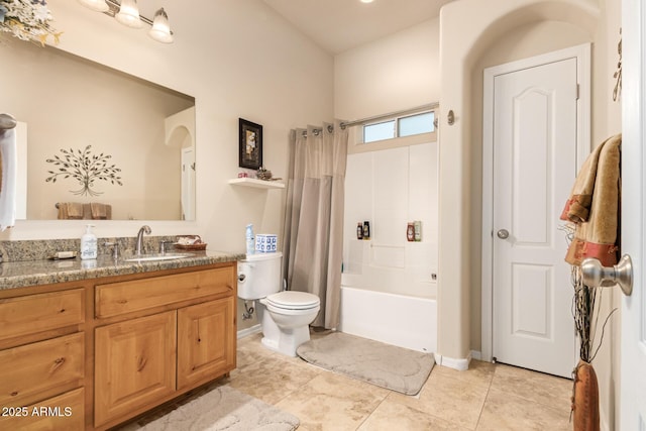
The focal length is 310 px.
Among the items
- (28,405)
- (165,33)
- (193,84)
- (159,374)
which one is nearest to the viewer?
(28,405)

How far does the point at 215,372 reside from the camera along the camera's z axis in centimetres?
188

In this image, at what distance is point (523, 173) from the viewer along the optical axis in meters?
2.24

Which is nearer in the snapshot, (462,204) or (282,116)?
(462,204)

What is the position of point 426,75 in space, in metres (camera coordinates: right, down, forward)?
(1.10, -1.49, 3.32)

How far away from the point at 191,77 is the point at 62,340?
1930mm

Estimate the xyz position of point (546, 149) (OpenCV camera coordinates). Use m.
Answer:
(1.56, -0.46, 2.18)

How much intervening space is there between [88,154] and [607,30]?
2.98 m

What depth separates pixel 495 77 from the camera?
2.35 meters

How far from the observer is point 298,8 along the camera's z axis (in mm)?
3076

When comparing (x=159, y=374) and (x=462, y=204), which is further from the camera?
(x=462, y=204)

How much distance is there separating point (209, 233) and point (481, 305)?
220cm

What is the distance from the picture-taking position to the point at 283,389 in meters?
1.96

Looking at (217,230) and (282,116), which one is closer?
(217,230)

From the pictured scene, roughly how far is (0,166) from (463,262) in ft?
8.30

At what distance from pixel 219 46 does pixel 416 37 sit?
6.87 ft

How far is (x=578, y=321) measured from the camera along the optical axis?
1.52 meters

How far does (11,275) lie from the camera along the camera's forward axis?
1.18 metres

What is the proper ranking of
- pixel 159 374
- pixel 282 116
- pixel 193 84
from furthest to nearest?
pixel 282 116 → pixel 193 84 → pixel 159 374

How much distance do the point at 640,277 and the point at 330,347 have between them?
2.29m

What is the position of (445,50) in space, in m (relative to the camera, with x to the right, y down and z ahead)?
(0.90, -1.21, 2.29)

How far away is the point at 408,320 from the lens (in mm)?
2545

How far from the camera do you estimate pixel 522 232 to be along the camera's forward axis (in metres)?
2.25
